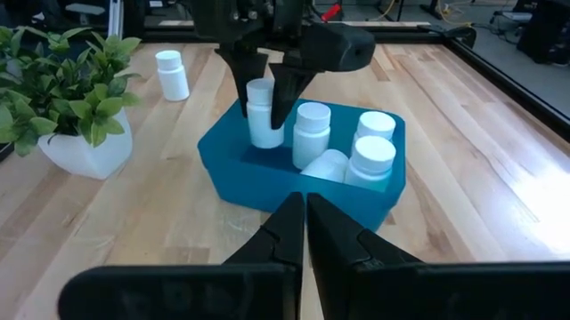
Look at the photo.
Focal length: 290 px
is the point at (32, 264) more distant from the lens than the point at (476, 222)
Nope
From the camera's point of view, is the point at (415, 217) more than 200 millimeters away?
Yep
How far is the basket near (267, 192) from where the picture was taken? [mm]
259 millimeters
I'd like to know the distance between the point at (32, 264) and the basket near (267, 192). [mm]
212 millimeters
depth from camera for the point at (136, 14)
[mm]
644 millimeters
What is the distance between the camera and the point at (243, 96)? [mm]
319 millimeters
